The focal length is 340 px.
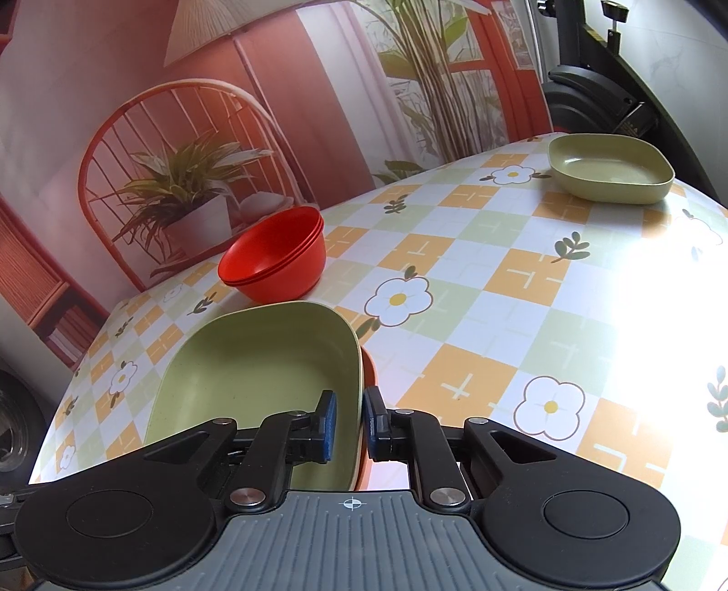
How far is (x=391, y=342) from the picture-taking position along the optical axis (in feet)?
0.82

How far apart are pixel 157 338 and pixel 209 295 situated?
96 mm

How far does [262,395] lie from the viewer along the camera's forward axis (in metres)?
0.19

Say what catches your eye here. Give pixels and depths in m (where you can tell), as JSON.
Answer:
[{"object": "orange plate", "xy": [368, 368]}, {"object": "green square plate", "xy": [255, 363], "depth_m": 0.208}]

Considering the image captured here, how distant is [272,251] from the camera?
38.0cm

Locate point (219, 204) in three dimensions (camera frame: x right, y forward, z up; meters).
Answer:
(-0.246, 0.587, 0.214)

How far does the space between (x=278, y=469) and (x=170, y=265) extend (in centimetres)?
69.6

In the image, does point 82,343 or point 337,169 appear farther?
point 82,343

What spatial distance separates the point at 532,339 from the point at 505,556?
189 millimetres

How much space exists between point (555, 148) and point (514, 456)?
15.53 inches

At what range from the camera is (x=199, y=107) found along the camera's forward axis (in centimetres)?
45.3

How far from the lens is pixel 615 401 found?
0.14 meters

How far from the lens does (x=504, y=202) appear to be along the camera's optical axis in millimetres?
321

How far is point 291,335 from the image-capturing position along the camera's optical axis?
0.20 m

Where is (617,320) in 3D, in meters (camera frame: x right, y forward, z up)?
(0.181, 0.176, -0.002)

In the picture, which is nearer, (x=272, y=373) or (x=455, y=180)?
(x=272, y=373)

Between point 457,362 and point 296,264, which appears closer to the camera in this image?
point 457,362

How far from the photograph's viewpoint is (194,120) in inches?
18.30
